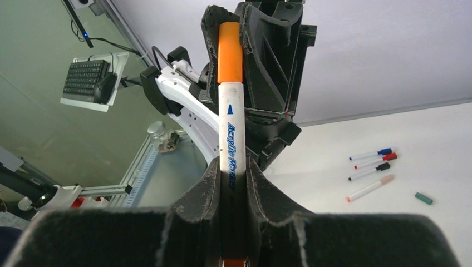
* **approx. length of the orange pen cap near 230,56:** 31 mm.
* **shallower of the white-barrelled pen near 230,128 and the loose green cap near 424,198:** The white-barrelled pen.
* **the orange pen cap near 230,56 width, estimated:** 12 mm.
